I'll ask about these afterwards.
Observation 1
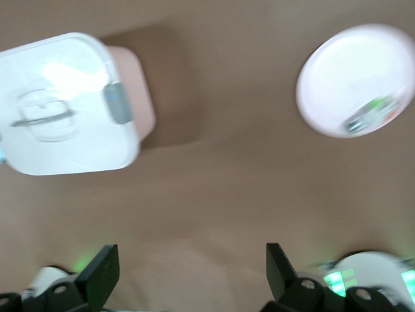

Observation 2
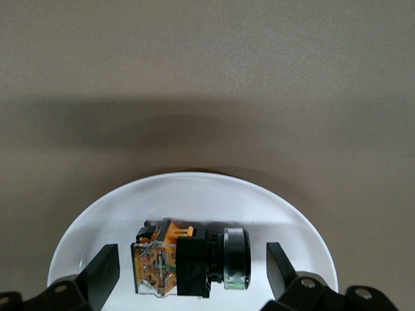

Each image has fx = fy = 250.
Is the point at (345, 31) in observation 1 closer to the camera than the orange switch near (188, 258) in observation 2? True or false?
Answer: False.
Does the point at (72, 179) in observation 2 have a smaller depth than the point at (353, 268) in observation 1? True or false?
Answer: True.
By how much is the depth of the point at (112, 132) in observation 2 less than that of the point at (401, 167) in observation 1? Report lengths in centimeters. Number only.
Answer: 33.6
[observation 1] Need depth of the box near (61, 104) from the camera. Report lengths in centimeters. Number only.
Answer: 44.7
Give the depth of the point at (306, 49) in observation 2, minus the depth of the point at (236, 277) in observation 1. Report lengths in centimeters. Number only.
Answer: -59.1
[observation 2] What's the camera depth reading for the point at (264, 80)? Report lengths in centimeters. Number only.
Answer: 14.3
